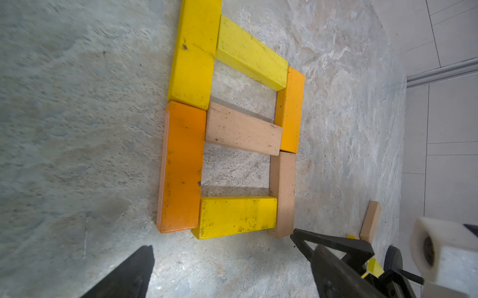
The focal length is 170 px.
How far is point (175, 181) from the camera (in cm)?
11.8
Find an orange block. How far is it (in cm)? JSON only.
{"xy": [185, 119], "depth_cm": 12.3}
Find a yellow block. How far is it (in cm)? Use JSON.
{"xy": [241, 51], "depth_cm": 15.1}
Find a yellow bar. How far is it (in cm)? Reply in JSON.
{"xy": [198, 28], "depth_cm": 12.9}
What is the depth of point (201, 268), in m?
0.144
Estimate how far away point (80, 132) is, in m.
0.099
